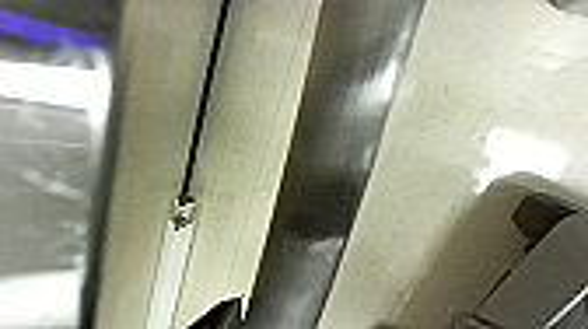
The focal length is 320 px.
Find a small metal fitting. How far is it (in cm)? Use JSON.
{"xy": [183, 211], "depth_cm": 90.0}
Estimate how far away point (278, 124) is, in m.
0.81
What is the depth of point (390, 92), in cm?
13.0
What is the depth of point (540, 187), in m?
0.63
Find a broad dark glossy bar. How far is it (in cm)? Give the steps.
Pixel: (337, 166)
Endpoints: (293, 154), (367, 173)
Size in the image = sqrt((367 - 293)**2 + (173 - 154)**2) = 76 px
True size ~ 3.4 cm
Distance from the camera = focal length * true size / size in the image = 320 * 3.4 / 76 = 14.3 cm
